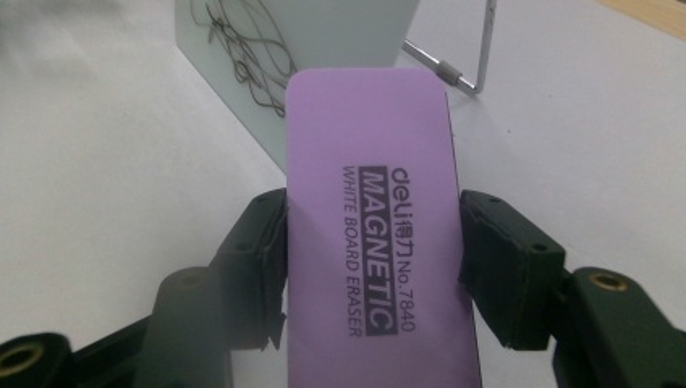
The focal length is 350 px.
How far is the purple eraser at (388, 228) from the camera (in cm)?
8.4
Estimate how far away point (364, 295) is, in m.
0.079
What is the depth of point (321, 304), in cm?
7.9
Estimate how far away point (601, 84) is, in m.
0.245
